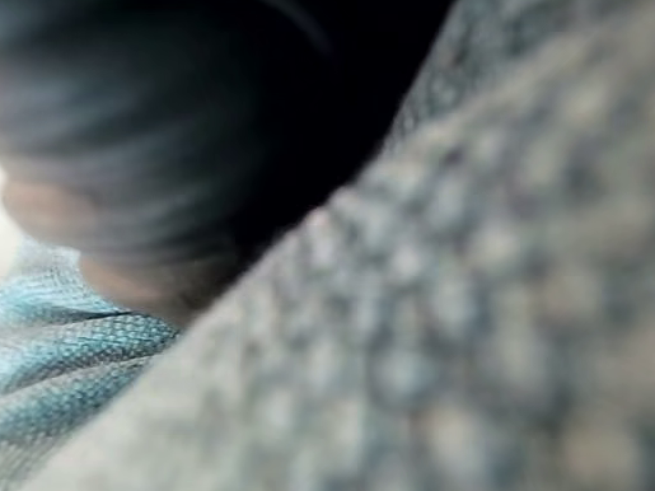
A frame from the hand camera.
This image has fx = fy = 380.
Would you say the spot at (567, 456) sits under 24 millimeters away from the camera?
No
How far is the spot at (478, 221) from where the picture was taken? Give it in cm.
7.7 centimeters
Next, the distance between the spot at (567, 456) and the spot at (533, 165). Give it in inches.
2.7 inches
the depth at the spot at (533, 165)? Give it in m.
0.096 meters
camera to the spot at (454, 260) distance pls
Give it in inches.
3.0 inches
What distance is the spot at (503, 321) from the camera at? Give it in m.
0.067 meters
